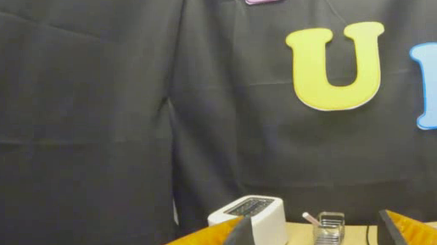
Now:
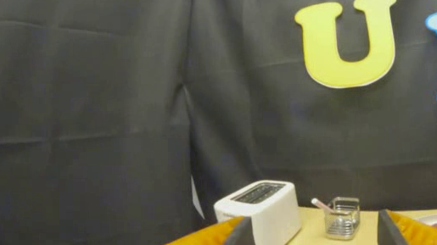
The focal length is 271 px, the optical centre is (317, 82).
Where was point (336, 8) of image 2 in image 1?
[327, 34]
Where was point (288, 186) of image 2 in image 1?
[277, 201]
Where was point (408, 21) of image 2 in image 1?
[393, 50]
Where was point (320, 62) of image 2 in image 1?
[308, 85]
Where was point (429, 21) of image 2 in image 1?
[413, 52]
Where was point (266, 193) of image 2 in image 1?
[255, 207]
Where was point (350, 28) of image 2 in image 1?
[339, 54]
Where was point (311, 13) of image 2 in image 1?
[303, 37]
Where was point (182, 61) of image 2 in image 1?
[168, 73]
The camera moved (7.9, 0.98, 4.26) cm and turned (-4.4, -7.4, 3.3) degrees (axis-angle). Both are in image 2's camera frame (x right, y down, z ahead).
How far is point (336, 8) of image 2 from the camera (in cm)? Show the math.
In image 1: (327, 34)
Lens distortion: too large to triangulate
Estimated depth ~ 90.6 cm
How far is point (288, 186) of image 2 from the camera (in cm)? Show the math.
In image 1: (277, 201)
Lens distortion: too large to triangulate
Estimated depth ~ 68.7 cm
